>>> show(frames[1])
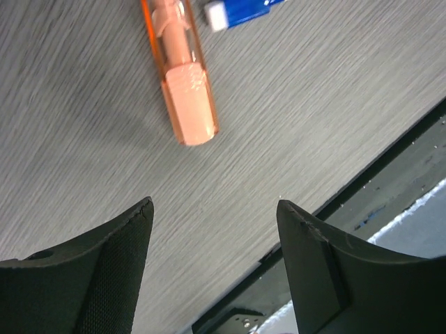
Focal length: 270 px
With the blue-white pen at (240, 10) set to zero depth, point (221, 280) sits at 17.4cm.
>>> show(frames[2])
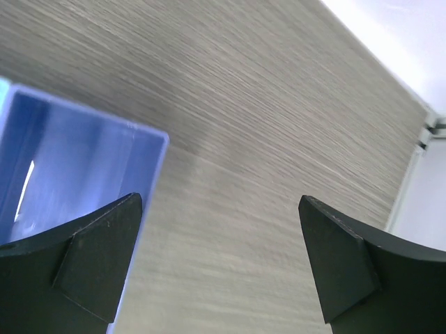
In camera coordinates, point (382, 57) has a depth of 32.8cm.
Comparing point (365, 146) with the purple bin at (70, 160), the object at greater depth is point (365, 146).
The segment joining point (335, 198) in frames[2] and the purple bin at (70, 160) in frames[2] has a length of 27.6cm.
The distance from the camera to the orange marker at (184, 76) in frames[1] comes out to 13.6cm.
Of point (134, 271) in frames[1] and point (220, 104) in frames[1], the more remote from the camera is point (220, 104) in frames[1].
